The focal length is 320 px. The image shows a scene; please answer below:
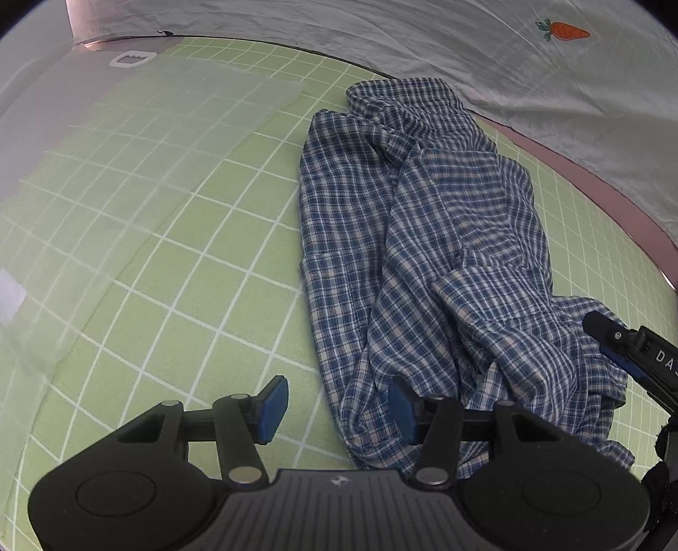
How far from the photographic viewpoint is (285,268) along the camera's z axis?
232 mm

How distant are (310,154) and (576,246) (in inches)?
14.20

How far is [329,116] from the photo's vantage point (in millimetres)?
265

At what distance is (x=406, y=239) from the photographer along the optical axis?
0.227 m

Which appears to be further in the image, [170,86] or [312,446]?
[170,86]

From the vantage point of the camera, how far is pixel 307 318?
0.222 metres

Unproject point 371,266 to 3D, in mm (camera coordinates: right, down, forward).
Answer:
(23, -33, 237)

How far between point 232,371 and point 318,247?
0.108m

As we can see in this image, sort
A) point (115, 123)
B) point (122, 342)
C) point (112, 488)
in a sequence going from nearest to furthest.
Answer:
point (112, 488), point (122, 342), point (115, 123)

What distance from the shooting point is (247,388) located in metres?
0.196

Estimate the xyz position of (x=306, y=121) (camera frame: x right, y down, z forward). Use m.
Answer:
(-0.038, -0.207, 0.300)

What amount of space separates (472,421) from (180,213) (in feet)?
0.823

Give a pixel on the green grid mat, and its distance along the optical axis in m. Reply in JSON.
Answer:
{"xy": [190, 263], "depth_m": 0.217}

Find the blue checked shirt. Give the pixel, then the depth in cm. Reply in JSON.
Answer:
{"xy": [423, 263], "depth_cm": 21.8}

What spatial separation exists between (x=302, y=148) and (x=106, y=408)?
0.282 meters

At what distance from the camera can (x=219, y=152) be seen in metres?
0.261

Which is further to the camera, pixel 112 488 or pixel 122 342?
pixel 122 342

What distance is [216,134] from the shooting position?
10.62 inches

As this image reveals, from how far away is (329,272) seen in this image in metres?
0.227
